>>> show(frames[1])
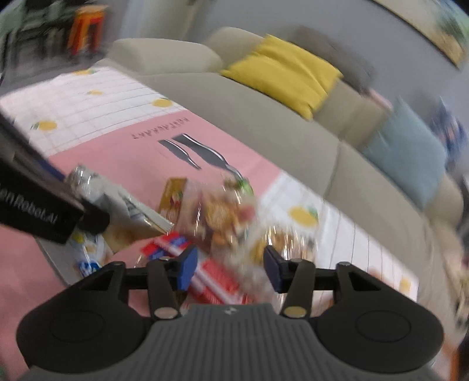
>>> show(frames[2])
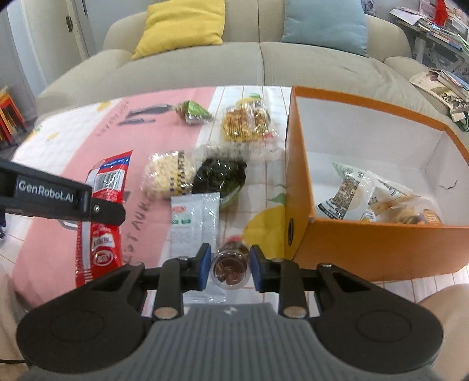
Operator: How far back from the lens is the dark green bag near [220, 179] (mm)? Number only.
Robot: 290
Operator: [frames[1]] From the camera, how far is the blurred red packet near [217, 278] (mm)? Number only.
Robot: 206
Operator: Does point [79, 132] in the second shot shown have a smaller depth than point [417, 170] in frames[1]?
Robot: yes
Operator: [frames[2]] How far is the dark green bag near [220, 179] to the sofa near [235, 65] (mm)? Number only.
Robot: 563
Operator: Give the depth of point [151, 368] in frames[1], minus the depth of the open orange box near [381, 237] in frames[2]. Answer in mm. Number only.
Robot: -100
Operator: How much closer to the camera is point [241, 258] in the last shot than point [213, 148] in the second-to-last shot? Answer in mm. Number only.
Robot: 316
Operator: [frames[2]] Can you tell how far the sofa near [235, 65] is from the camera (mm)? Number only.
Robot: 652
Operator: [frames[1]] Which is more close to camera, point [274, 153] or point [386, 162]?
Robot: point [274, 153]
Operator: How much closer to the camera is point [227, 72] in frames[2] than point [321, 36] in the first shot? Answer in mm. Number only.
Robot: 329
